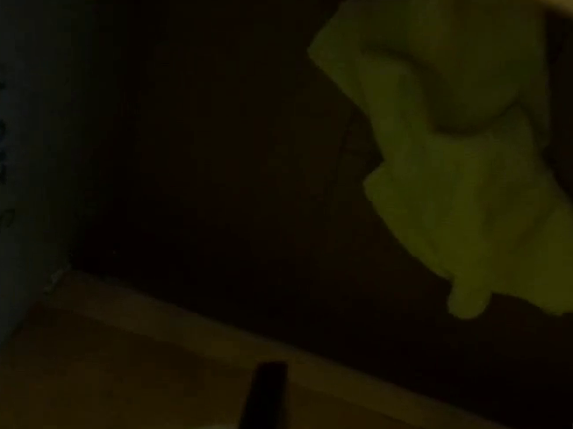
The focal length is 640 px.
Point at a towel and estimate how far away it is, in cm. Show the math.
Position in the image: (478, 187)
Edges: (362, 181), (549, 130)
Size in the image = sqrt((549 - 362)^2 + (181 - 130)^2) = 194 px
Physical size: about 13.9 cm
Depth = focal length * physical size / size in the image = 640 * 13.9 / 194 = 45.9 cm
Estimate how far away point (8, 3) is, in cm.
31.6
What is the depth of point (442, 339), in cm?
57.1
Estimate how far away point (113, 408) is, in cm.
43.5
